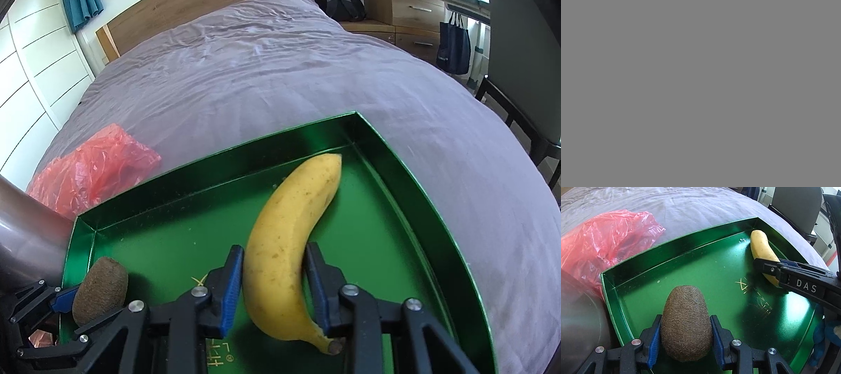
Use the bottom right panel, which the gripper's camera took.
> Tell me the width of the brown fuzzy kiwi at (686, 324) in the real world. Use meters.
0.040 meters.
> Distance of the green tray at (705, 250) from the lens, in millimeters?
179 millimeters.
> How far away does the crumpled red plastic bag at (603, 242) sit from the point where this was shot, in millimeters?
128 millimeters.
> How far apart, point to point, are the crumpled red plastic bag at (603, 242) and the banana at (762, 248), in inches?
8.6 inches.
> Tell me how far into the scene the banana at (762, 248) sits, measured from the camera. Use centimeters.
15.6 centimeters.
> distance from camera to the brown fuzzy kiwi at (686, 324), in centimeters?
9.0 centimeters.
